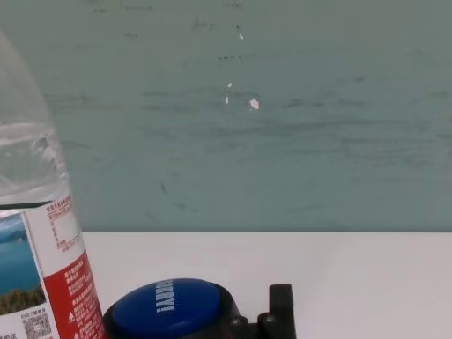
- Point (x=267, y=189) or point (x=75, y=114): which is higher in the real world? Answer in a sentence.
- Point (x=75, y=114) is higher.
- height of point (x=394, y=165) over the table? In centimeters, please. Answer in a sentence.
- It's 6 centimeters up.
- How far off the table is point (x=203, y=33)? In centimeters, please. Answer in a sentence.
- It's 19 centimeters up.
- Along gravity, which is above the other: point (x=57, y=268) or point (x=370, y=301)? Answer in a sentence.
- It's point (x=57, y=268).
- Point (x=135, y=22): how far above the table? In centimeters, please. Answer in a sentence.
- Its height is 20 centimeters.
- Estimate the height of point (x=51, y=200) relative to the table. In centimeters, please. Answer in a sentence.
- Its height is 12 centimeters.
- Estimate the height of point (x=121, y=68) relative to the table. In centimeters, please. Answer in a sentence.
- It's 16 centimeters up.
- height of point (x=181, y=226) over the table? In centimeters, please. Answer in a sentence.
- Its height is 0 centimeters.
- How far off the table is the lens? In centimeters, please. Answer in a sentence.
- It's 18 centimeters up.
